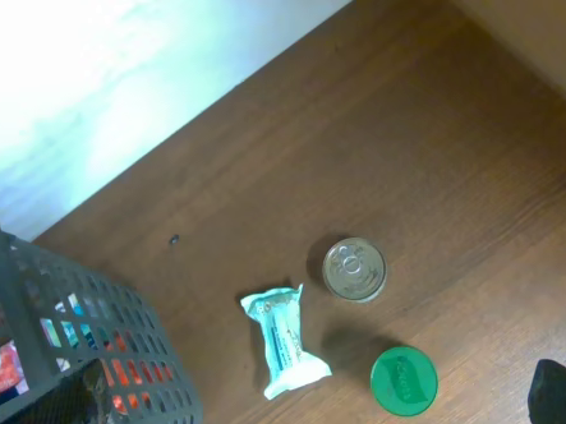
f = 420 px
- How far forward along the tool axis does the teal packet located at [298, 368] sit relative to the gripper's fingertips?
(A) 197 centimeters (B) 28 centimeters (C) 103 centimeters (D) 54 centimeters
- B
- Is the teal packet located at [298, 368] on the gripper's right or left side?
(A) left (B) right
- A
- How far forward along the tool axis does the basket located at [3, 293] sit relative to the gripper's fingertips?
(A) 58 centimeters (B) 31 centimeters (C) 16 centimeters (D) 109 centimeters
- C
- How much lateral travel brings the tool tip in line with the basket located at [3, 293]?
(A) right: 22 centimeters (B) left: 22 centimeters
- B
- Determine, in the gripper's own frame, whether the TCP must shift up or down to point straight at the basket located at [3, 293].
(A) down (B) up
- A
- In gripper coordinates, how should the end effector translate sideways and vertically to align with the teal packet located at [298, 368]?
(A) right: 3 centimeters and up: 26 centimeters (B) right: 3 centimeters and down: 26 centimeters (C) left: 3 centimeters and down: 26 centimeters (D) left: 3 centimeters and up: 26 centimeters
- C
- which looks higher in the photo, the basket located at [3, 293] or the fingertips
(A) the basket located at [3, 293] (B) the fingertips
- A
